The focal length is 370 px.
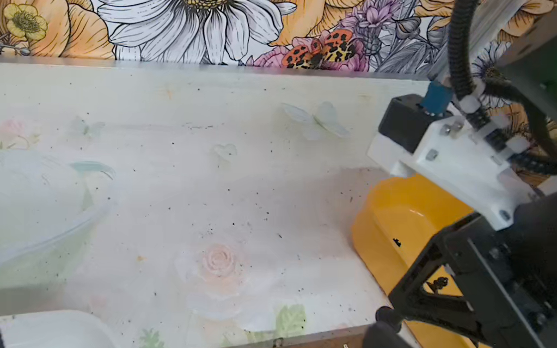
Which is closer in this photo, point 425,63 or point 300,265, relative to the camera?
point 300,265

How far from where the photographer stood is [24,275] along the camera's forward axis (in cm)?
31.8

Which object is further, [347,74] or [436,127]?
[347,74]

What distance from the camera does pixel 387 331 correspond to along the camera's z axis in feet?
0.325

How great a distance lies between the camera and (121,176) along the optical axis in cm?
42.6

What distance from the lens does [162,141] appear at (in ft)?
1.593

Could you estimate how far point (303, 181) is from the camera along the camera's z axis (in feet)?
1.781

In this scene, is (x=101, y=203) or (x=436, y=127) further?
(x=101, y=203)

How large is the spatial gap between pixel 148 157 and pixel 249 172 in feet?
0.457

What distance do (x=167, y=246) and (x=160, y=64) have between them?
0.336 meters

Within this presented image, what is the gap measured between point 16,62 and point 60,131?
166 mm

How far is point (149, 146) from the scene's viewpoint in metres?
0.471

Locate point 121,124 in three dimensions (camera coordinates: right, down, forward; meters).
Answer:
(-0.219, -0.064, 0.473)

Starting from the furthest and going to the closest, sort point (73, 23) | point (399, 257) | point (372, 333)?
point (73, 23) > point (399, 257) > point (372, 333)

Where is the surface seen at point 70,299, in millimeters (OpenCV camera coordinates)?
(-198, 114, 325)

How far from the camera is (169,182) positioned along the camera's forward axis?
45.1 centimetres

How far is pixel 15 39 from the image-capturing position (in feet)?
1.558

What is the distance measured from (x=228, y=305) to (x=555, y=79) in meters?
0.313

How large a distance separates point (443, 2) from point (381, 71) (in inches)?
6.19

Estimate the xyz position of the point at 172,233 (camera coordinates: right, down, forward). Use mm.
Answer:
(-123, 64, 411)

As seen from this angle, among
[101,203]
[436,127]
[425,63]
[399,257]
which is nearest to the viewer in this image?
[436,127]

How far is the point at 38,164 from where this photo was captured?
0.388 m

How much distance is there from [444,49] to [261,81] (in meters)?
0.448
